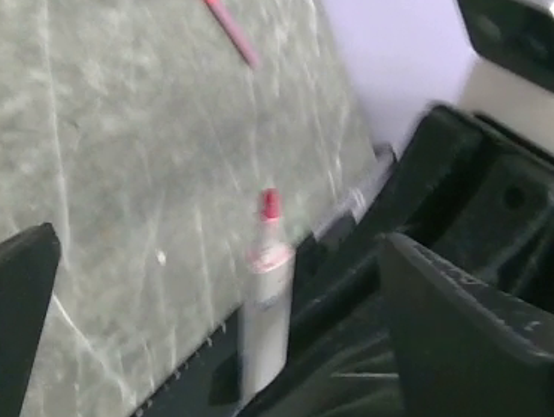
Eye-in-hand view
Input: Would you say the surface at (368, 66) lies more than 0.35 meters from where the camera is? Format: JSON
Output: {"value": true}
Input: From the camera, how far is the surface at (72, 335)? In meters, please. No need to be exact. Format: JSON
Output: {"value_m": 0.35}
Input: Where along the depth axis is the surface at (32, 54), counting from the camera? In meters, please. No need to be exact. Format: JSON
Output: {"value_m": 0.35}
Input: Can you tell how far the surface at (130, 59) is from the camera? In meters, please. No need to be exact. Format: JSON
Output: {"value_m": 0.43}
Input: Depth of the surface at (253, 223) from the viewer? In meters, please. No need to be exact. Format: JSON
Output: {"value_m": 0.52}
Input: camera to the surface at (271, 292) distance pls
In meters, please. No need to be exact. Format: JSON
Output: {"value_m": 0.16}
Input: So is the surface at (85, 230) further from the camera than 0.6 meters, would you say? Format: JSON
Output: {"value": false}
